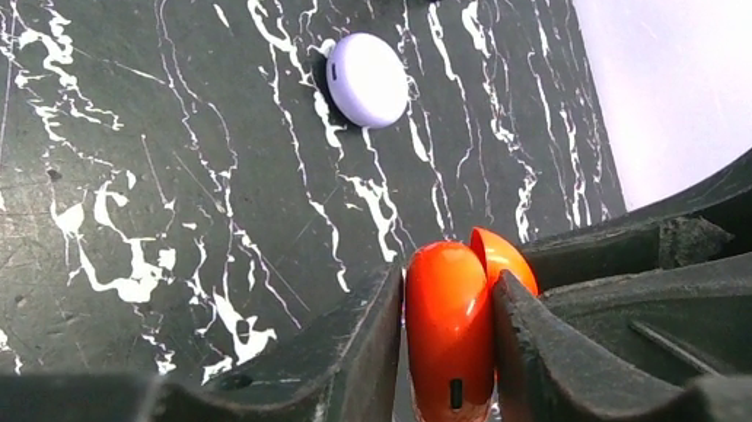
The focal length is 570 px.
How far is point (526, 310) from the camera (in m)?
0.110
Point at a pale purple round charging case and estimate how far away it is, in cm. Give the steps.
Position in the image: (366, 74)
Edge pixels: (352, 36), (382, 127)
Apparent size = √((382 - 352)² + (127 - 36)²) = 96 px
Actual size ≈ 4.8 cm
Depth = focal length × actual size / apparent size = 570 × 4.8 / 96 = 28.5 cm
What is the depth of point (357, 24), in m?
0.315
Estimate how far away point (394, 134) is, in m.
0.324
